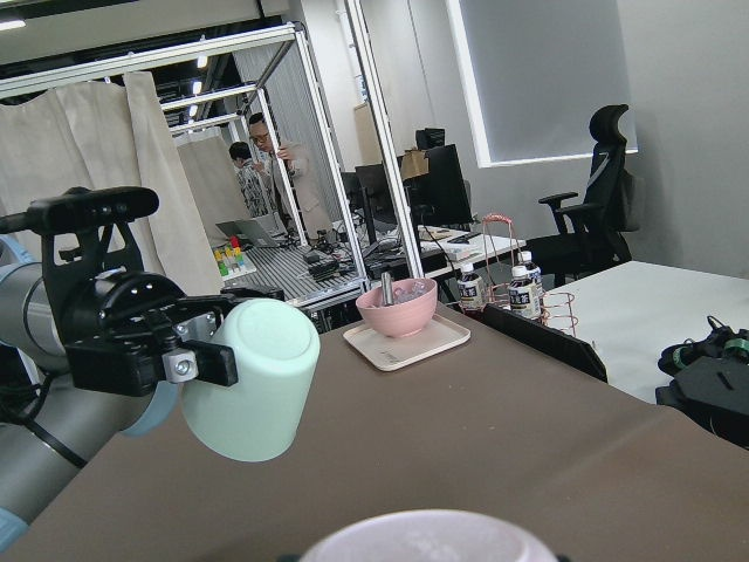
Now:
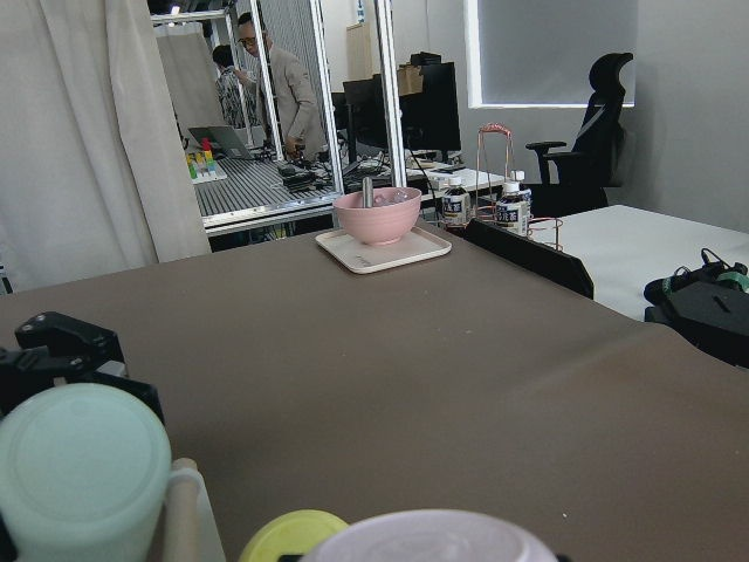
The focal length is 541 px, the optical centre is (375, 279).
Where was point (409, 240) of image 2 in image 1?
[430, 329]
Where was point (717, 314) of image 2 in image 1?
[721, 393]
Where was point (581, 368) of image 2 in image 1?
[597, 461]
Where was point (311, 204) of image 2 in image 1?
[338, 291]
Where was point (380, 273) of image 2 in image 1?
[406, 368]
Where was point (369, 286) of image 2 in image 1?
[397, 383]
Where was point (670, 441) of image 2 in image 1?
[681, 536]
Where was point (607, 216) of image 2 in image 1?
[620, 275]
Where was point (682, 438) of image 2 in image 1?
[693, 531]
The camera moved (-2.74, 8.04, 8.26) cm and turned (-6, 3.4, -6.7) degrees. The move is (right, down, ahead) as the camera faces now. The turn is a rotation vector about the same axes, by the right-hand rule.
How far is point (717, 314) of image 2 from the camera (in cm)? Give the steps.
Same point in image 1: (721, 393)
Lens distortion: small
Without the rotation = (721, 393) rotated by (6, -3.4, 6.7) degrees = (660, 368)
Shift in x = 660 - 717 = -57 px
Pixels from centre = 660 - 375 = 285 px
Depth = (focal length · move right - pixels from centre · move ahead) / shift = (541 · (-2.74) - 285 · 8.26) / (-57) = (-1482.34 - 2354.1) / (-57) = -3836.44 / (-57) = 67.3 cm
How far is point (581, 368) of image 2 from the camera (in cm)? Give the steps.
Same point in image 1: (597, 461)
Lens distortion: small
Without the rotation = (597, 461) rotated by (6, -3.4, 6.7) degrees = (536, 418)
Shift in y = 418 - 368 = 50 px
Pixels from centre = 418 - 279 = 139 px
Depth = (focal length · move down - pixels from centre · move ahead) / shift = (541 · 8.04 - 139 · 8.26) / 50 = (4349.64 - 1148.14) / 50 = 3201.5 / 50 = 64.0 cm
